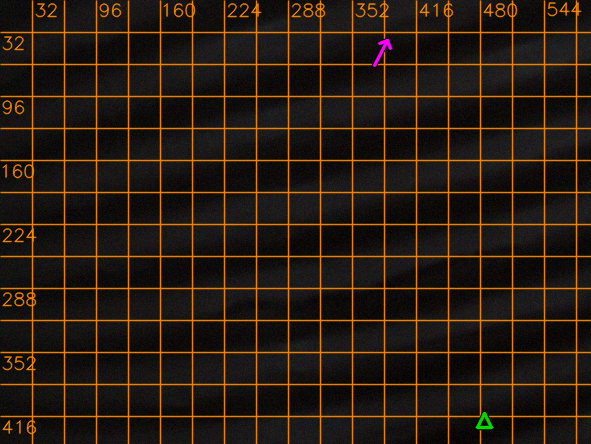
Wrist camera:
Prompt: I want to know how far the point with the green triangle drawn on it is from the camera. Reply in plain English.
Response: The camera is 2.0in from the point with the green triangle drawn on it.

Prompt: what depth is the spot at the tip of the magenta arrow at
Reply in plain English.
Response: It's 1.9in away.

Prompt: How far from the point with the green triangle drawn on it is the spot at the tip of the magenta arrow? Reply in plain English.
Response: About 0.9in.

